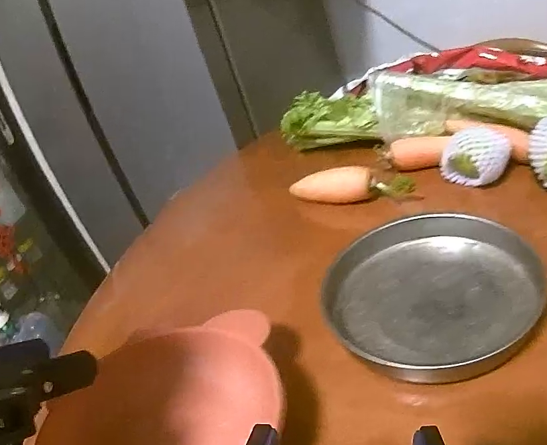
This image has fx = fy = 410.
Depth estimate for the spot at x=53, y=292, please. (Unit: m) Somewhere near 1.617 m.
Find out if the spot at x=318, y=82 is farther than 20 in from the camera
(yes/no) Yes
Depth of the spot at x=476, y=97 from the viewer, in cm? Looks like 35.1 cm.
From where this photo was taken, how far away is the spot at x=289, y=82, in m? It's about 1.143 m away.
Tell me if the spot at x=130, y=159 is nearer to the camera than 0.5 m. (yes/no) No
